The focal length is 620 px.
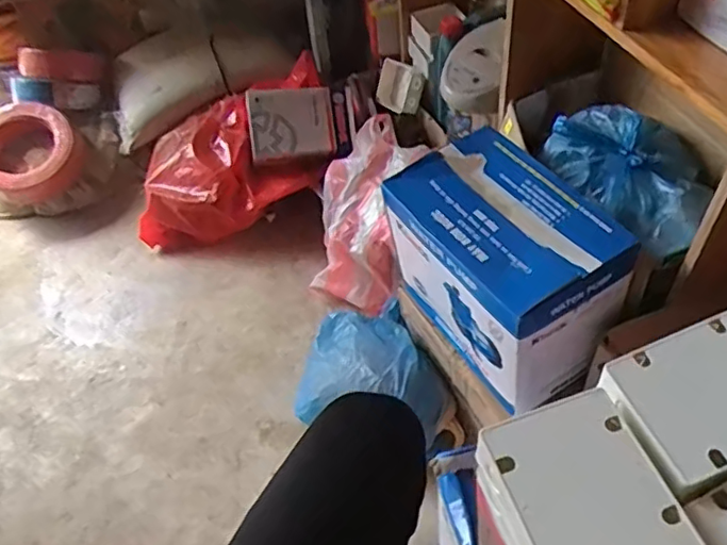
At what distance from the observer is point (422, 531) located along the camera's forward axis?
110.9cm

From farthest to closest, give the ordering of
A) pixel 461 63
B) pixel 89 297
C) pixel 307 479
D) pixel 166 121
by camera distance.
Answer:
pixel 166 121 → pixel 89 297 → pixel 461 63 → pixel 307 479

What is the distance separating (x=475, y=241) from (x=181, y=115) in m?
1.166

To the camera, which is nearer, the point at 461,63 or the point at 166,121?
the point at 461,63

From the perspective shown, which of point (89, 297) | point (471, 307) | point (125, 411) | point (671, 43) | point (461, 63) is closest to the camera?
point (671, 43)

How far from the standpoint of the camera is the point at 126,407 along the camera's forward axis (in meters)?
1.334

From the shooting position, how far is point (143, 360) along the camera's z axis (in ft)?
4.493

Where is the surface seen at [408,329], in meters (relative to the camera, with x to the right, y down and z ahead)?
(0.085, 0.107, 1.166)

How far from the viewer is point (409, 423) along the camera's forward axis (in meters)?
0.599

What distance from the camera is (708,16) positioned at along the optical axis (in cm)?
70.6

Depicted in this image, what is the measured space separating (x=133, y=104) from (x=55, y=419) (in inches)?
32.84

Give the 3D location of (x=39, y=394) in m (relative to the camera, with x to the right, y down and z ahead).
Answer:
(-0.696, 0.263, 1.394)

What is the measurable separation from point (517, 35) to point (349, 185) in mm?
430

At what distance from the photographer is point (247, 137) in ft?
4.814

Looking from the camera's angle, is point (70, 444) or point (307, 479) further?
point (70, 444)

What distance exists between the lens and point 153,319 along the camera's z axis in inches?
57.90

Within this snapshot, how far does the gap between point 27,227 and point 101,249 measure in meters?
0.485

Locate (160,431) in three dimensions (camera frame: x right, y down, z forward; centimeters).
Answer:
(-37.9, 29.9, 119.6)

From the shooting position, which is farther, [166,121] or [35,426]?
[166,121]

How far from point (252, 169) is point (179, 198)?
0.205 meters

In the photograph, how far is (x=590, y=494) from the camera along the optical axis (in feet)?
1.369

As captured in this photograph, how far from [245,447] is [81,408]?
40.3cm

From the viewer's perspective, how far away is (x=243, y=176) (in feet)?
4.646
